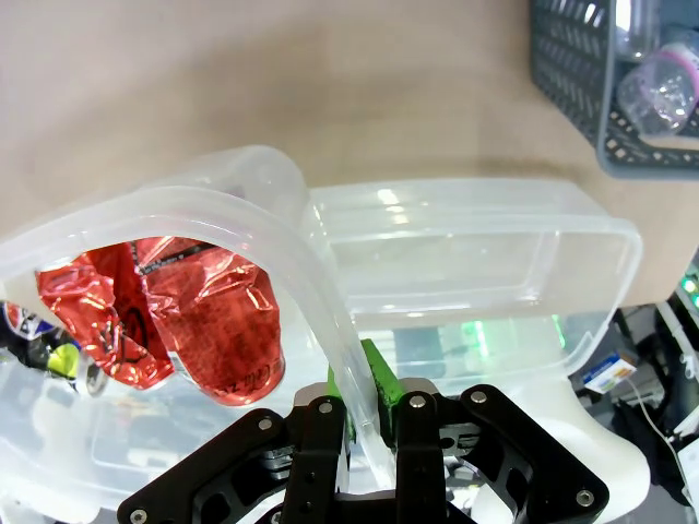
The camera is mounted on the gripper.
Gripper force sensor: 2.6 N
Operator: What distance is the spot at pixel column 462, row 134 from the camera at, in m? Reply in plain English.
Robot: From the lens, the spot at pixel column 462, row 134 is about 0.303 m away.
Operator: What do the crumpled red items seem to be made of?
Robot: They seem to be made of thin, shiny metal.
Operator: Depth of the spot at pixel column 355, row 38 from the viewer, in m? Reply in plain English.
Robot: Relative to the camera, the spot at pixel column 355, row 38 sits at a depth of 0.252 m.
Operator: Is the separation between the spot at pixel column 677, row 212 and the camera under 0.2 m?
Robot: No.
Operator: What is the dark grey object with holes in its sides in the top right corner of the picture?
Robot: Basket
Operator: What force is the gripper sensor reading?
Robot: 2.6 N
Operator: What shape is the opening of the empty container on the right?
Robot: It is roughly rectangular with rounded corners.
Operator: Can you tell me whether the dark grey lattice basket located at column 568, row 66 or the spot at pixel column 554, row 200 is closer to the camera? Reply in plain English.
Robot: Between the dark grey lattice basket located at column 568, row 66 and the spot at pixel column 554, row 200, the one more in the foreground is the dark grey lattice basket located at column 568, row 66.
